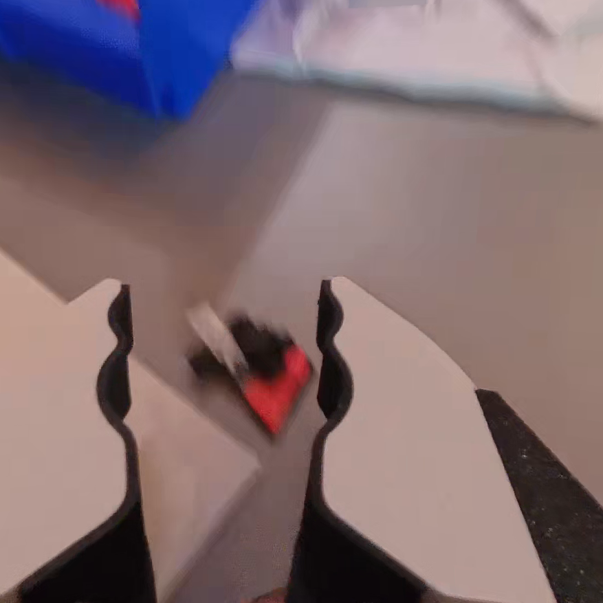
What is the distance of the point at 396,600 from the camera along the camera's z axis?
0.216 feet

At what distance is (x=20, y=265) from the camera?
0.191m

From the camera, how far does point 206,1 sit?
0.586 feet

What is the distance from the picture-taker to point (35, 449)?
7.5 centimetres

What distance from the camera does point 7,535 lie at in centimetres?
6.3

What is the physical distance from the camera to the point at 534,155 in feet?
0.692
